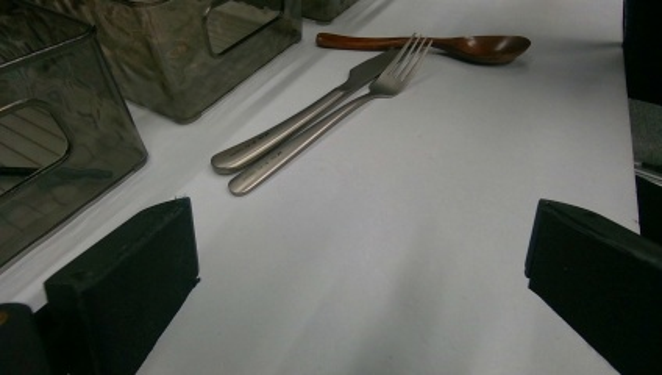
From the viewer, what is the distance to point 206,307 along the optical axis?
148 millimetres

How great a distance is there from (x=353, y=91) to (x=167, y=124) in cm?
13.2

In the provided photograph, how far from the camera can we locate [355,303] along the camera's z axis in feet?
0.500

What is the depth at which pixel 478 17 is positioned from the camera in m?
0.355

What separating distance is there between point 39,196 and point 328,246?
0.445 ft

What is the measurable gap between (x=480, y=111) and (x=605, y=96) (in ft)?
0.374

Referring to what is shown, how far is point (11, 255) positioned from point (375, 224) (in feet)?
0.566

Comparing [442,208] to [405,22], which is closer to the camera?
[442,208]

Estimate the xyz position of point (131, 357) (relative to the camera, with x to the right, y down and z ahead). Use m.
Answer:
(-0.036, 0.030, 0.060)

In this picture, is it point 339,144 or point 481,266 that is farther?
point 339,144

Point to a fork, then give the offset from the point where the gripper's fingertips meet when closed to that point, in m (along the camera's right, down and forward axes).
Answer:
(336, 117), offset (-0.006, -0.055, 0.118)

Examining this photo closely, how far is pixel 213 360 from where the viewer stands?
0.440ft

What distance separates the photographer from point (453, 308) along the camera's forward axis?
153mm

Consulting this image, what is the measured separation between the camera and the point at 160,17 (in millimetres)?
177

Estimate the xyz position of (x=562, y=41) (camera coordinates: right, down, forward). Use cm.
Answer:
(22.8, -14.4, 33.0)

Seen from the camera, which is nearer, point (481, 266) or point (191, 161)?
point (481, 266)

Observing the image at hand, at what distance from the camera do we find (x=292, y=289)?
0.508 feet

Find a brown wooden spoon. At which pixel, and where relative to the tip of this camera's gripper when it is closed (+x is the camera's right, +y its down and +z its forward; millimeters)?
[459, 47], offset (100, -127, 175)

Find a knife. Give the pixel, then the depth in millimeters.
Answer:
[305, 121], 227 millimeters

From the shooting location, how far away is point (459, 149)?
0.728 feet
